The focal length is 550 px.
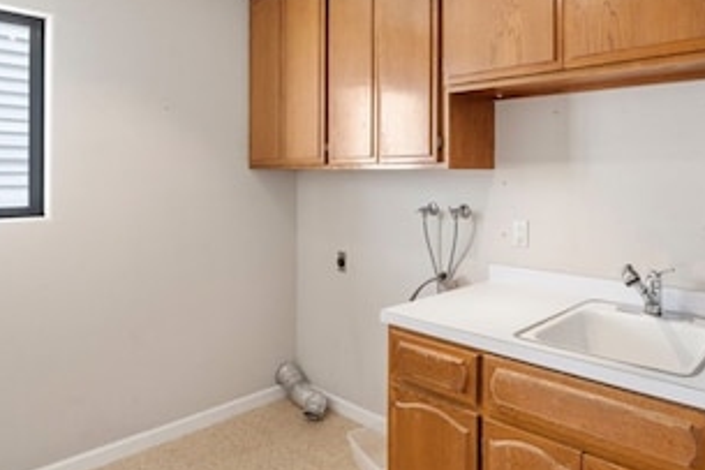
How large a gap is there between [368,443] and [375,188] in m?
1.26

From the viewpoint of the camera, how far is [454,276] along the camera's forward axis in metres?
2.60

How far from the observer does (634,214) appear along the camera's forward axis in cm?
186

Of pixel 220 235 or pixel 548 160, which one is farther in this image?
pixel 220 235

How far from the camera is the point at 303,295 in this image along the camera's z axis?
357 cm

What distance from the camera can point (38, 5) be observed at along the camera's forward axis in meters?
2.71

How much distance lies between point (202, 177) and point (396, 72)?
53.6 inches

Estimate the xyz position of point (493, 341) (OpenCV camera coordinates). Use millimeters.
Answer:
(427, 305, 1599)

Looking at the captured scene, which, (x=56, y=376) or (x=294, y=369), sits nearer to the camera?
(x=56, y=376)

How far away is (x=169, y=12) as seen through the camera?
302 cm

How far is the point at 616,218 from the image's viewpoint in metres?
1.92

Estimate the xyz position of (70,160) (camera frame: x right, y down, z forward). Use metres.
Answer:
(-1.19, -0.36, 2.87)

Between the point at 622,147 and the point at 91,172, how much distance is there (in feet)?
7.82

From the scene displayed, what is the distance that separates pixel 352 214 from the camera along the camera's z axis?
124 inches

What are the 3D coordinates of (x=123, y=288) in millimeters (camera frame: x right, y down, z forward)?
(-1014, 226, 3064)

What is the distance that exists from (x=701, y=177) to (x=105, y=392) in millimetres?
2814

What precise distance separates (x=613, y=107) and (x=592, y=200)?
1.20ft

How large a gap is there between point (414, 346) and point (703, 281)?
100 centimetres

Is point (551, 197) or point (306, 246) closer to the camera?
point (551, 197)

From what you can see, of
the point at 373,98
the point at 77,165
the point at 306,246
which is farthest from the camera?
the point at 306,246

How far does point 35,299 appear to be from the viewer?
285cm

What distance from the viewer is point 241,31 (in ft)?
10.7

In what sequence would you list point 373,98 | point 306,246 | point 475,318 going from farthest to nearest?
point 306,246 → point 373,98 → point 475,318
